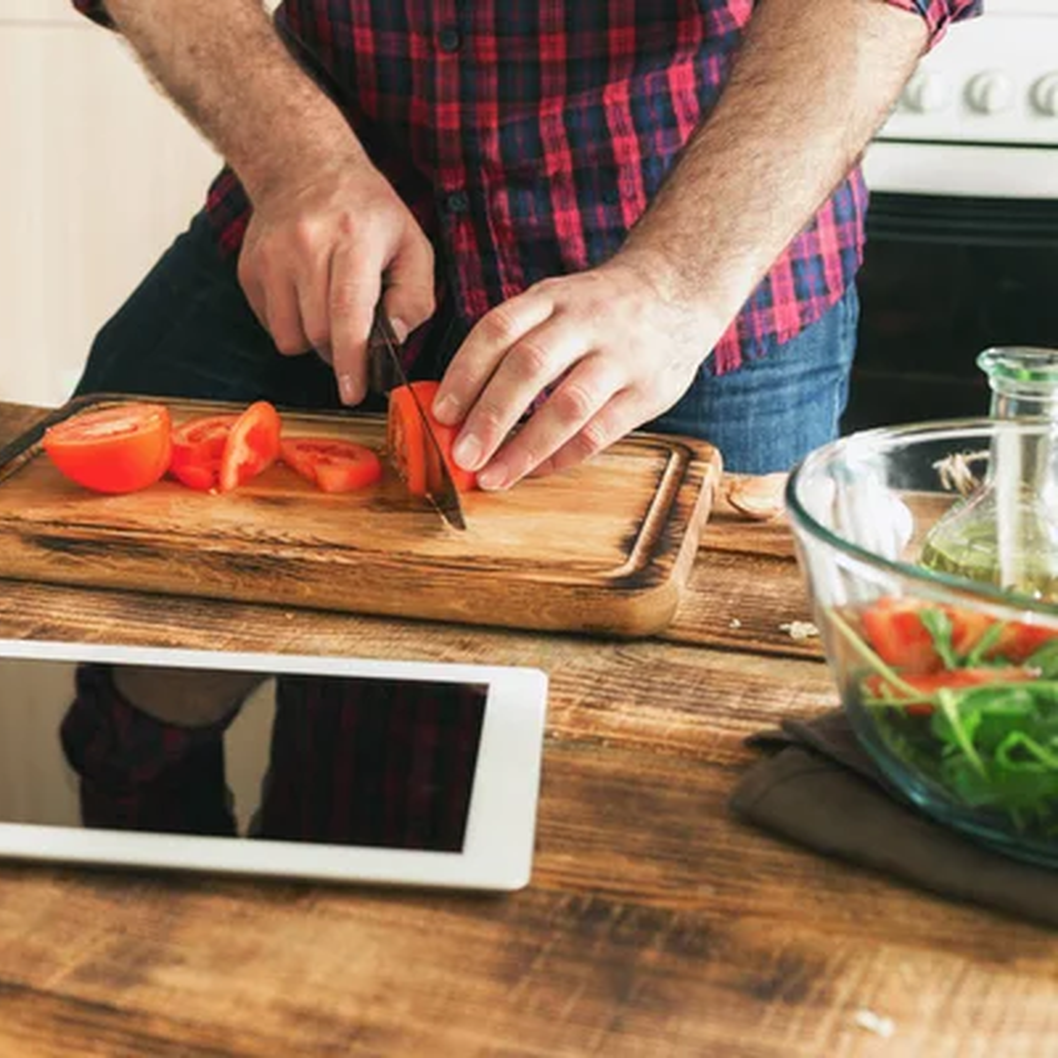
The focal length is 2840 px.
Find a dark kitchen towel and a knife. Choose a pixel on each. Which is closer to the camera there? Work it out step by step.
Dark kitchen towel: at (876, 821), depth ≈ 96.1 cm
Knife: at (432, 448), depth ≈ 123.7 cm
Compare the depths: 96.1 < 123.7
Closer to the camera: dark kitchen towel
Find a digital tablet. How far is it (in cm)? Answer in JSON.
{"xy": [204, 763], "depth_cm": 100.1}
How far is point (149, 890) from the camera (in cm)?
94.6
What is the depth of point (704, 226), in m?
1.269
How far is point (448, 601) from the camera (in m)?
1.151
